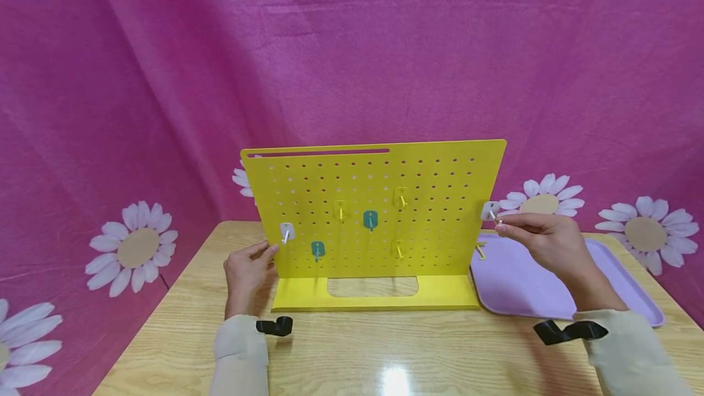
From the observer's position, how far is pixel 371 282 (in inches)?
22.75

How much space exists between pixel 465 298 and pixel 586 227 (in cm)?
38.1

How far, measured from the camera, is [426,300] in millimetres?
536

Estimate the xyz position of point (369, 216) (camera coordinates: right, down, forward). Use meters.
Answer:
(0.039, 0.035, 0.490)

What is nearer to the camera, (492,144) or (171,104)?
(492,144)

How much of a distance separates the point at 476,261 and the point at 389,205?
11.06 inches

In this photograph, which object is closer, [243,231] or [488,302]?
[488,302]

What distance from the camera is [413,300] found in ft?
1.766

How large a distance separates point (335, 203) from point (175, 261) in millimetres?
393

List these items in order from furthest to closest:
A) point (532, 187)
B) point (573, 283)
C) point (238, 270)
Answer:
point (532, 187), point (238, 270), point (573, 283)

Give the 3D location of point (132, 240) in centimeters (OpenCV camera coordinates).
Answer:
(-35.9, 7.8, 46.1)

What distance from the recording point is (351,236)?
1.710ft

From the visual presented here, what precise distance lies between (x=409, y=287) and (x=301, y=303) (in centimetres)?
22.0

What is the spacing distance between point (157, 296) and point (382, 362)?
45.8 centimetres

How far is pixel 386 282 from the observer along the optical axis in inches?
22.67

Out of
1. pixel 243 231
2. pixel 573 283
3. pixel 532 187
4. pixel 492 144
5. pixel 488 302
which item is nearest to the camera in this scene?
pixel 573 283

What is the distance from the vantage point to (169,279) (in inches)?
22.80

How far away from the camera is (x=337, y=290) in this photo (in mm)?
565

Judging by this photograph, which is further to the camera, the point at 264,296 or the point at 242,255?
the point at 264,296

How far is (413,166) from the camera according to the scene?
0.433 metres

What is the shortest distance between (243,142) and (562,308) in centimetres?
70.6

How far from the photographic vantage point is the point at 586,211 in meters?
0.623

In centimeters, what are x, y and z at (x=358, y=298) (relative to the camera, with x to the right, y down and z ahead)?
(2.2, 22.1, 54.6)
